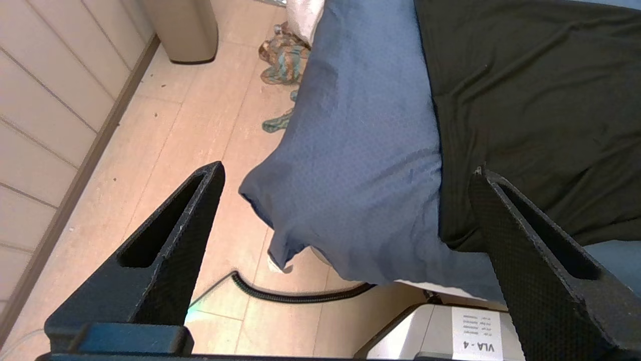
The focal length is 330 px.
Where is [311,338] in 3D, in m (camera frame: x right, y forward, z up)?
(-0.032, 1.033, -0.486)

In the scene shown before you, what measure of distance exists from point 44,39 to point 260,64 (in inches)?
28.43

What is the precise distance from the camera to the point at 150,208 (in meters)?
1.15

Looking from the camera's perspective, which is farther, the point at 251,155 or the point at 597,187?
the point at 251,155

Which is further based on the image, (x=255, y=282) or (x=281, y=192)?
(x=255, y=282)

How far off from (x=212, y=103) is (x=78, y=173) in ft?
1.78

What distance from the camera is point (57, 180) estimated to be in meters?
1.08

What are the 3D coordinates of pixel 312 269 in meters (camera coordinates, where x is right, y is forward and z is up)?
(-0.029, 1.114, -0.287)

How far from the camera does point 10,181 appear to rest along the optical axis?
925mm

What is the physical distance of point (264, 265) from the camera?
111.1 centimetres

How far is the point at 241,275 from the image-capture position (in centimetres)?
109.7

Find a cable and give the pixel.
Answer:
(296, 298)

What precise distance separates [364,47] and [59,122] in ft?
3.47

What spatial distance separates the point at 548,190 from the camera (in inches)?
16.63

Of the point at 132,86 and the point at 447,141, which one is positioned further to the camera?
the point at 132,86

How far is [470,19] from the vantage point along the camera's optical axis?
52.7cm

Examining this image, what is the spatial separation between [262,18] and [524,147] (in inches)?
54.66

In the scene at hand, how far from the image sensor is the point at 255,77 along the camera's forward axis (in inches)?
54.23
